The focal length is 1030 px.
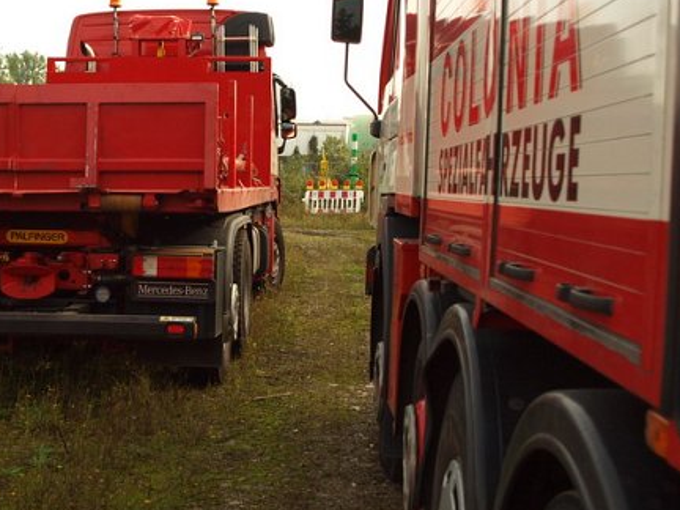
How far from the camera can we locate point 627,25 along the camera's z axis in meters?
1.72

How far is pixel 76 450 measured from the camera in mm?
5619

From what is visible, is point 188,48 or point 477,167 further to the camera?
point 188,48

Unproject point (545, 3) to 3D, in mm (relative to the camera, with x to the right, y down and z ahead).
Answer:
(439, -541, 2274)

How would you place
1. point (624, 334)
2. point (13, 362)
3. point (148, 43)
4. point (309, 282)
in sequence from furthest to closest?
point (309, 282) → point (148, 43) → point (13, 362) → point (624, 334)

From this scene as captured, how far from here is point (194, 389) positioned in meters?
7.23

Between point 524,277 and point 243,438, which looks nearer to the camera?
point 524,277

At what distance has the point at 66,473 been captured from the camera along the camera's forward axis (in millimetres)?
5240

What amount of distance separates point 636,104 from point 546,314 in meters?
0.58

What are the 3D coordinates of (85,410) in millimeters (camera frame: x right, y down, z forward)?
(-1605, 981, 6432)

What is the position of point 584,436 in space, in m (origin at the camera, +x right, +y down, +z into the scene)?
(0.39, 0.29, 1.70)

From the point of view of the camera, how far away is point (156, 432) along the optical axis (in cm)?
615

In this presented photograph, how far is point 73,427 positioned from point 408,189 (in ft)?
8.78

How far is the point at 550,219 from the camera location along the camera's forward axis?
7.14 ft

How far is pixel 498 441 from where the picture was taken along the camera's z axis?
2.65 meters

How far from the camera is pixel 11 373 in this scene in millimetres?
7139

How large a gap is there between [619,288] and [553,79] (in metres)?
0.66

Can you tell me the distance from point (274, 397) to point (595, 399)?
218 inches

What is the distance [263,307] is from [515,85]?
28.1 feet

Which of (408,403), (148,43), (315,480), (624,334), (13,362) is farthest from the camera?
(148,43)

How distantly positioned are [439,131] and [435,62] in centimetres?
34

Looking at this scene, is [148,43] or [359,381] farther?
[148,43]

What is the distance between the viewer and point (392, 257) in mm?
5107
